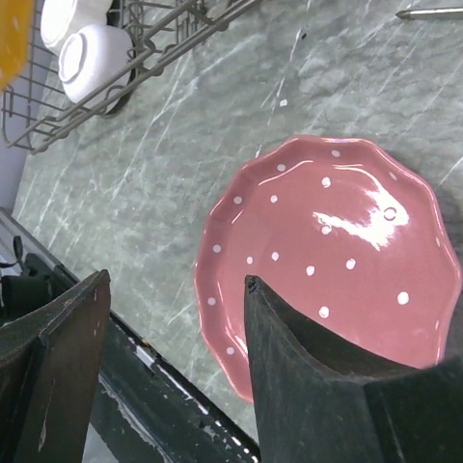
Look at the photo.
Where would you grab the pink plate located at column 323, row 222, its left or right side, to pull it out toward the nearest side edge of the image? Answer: right
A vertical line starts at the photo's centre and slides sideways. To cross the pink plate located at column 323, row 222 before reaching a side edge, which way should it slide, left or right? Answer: right
